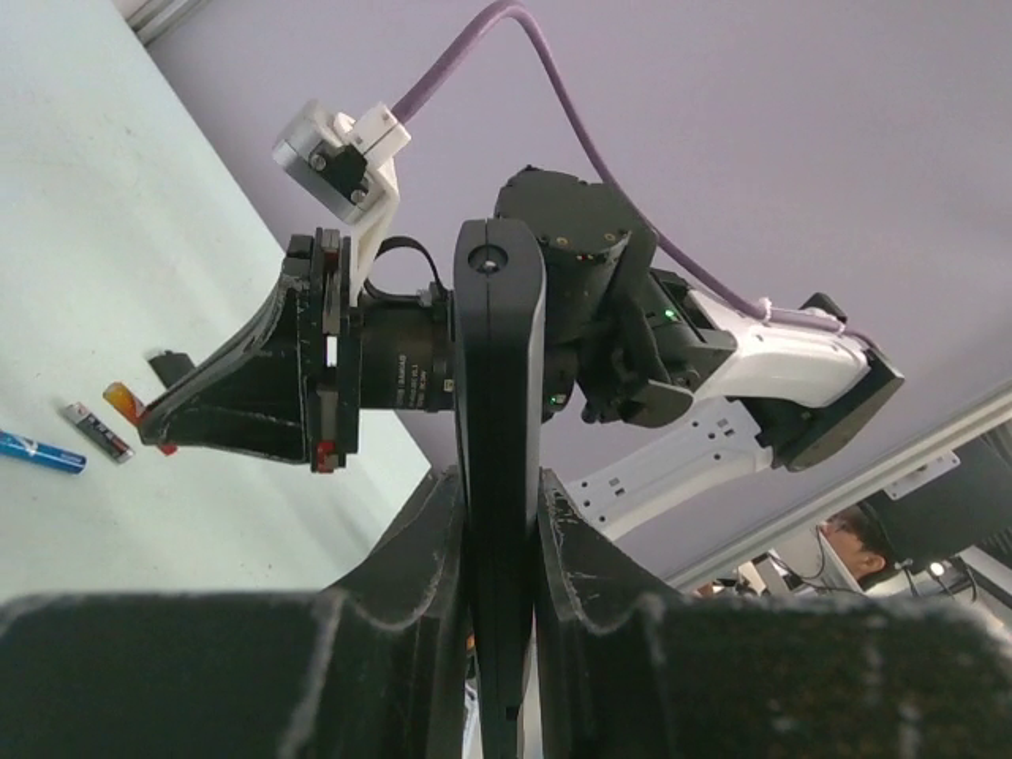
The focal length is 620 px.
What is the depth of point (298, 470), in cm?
52.5
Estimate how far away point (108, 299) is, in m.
0.43
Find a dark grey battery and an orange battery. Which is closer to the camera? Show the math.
Dark grey battery: at (114, 446), depth ≈ 35.6 cm
Orange battery: at (117, 394), depth ≈ 28.7 cm
Depths: 28.7 < 35.6
Closer to the camera: orange battery
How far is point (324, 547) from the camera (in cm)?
49.8
